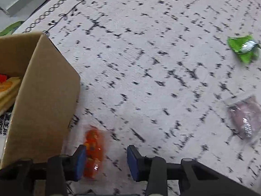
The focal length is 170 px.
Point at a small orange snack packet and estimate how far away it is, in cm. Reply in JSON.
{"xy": [93, 150], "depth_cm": 17.3}
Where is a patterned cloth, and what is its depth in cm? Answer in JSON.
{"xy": [153, 24], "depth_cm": 21.0}
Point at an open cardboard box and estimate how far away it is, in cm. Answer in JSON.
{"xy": [48, 93], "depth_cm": 13.2}
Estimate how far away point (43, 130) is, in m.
0.133
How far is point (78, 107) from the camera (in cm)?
19.6
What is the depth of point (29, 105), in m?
0.111
